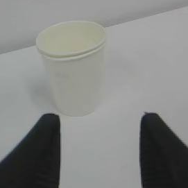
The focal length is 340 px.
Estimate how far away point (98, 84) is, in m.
0.364
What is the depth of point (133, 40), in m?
0.509
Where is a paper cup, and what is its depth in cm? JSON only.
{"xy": [73, 67], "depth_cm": 33.1}
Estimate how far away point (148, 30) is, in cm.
53.4
